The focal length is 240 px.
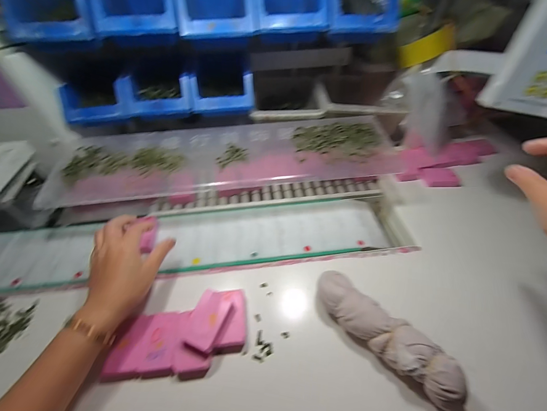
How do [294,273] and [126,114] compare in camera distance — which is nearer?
[294,273]

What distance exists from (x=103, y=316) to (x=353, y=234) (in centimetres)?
38.5

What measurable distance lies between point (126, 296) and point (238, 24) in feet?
1.484

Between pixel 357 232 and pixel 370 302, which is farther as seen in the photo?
pixel 357 232

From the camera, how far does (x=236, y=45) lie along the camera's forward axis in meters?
0.564

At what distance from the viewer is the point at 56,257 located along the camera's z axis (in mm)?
415

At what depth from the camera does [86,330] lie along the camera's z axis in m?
0.263

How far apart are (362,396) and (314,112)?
1.637 feet

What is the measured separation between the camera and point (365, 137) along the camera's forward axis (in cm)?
46.1

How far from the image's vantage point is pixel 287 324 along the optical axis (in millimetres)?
391

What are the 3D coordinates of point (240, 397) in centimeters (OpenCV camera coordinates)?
(-4.8, 28.1, 35.5)

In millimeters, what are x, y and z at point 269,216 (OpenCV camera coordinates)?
(-8, 22, 472)

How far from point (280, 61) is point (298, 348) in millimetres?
637

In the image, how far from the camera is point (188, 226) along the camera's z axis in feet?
1.520

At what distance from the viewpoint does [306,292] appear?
0.406m

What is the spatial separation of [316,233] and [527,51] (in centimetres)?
38.9

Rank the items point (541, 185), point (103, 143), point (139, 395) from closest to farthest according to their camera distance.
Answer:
1. point (541, 185)
2. point (139, 395)
3. point (103, 143)

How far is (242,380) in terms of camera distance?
36.5 cm

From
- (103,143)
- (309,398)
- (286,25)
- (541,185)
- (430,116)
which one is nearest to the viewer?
(541,185)

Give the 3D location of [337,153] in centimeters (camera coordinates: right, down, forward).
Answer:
(11.7, -9.6, 44.6)

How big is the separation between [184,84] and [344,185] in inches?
15.62

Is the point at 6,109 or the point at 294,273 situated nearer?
the point at 294,273

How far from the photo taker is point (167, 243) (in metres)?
0.364
